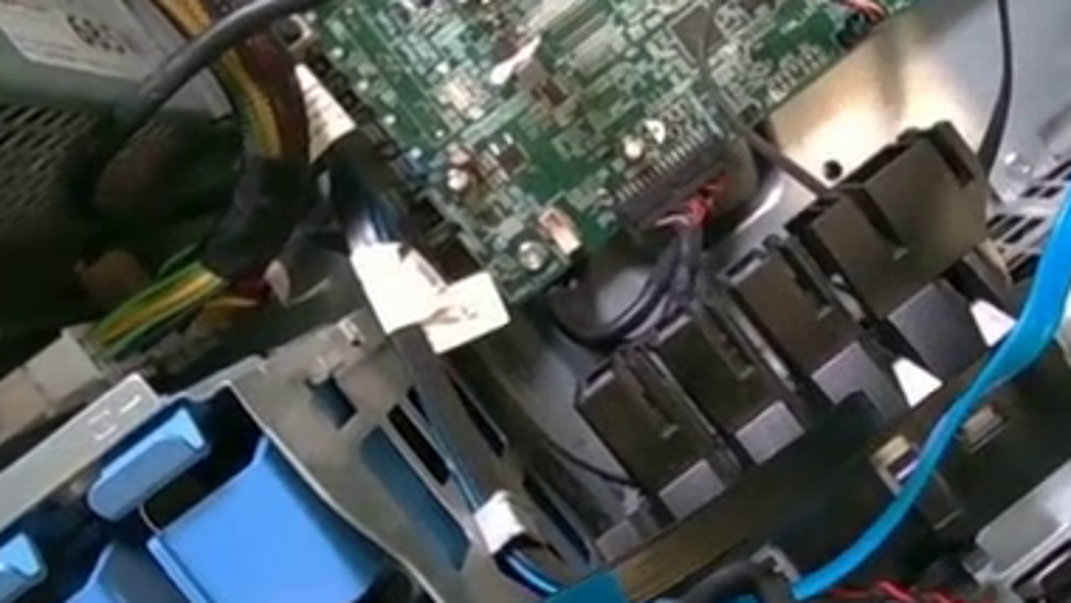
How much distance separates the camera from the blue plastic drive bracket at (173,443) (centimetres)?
about 16.0 centimetres
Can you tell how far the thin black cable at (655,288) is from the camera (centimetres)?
about 29.5 centimetres
